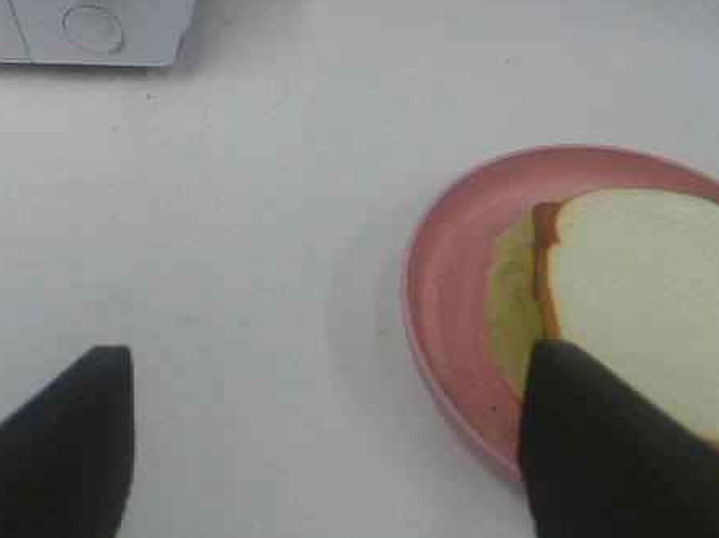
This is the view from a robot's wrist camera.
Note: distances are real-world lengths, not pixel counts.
Distance between pixel (33, 163) and pixel (20, 359) please
Tell me briefly. Straight line: 13.6 centimetres.
How much more remote from the camera is pixel (613, 176) than pixel (650, 372)? Tell me briefly. 10.7 centimetres, approximately.
distance camera pixel (309, 220)
Answer in a sentence. It's roughly 45.2 centimetres from the lens.
Let me know the depth of pixel (682, 285). Tell me briefly. Around 37.4 centimetres.
Quick one: depth of pixel (20, 359)? Tell me briefly. Around 39.8 centimetres.
What's the camera's distance to pixel (256, 46)? Tell me briefly. Estimated at 54.6 centimetres.
What's the camera depth reading for pixel (33, 163)? Answer in a sentence. It's about 47.6 centimetres away.
